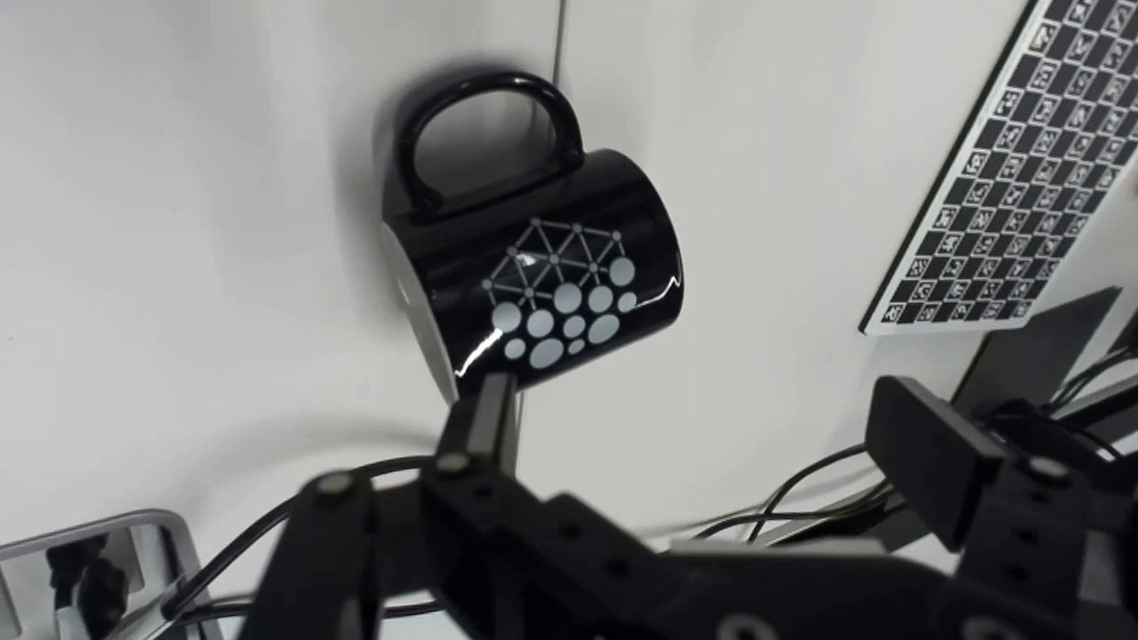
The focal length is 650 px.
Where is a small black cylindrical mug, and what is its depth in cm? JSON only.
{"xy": [535, 263], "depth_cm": 23.1}
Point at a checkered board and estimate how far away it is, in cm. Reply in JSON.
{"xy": [1041, 156], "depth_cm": 50.4}
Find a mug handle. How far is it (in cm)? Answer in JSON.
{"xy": [511, 81], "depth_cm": 25.5}
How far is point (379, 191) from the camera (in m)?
0.271
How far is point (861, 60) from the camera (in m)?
0.367
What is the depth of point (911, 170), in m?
0.448
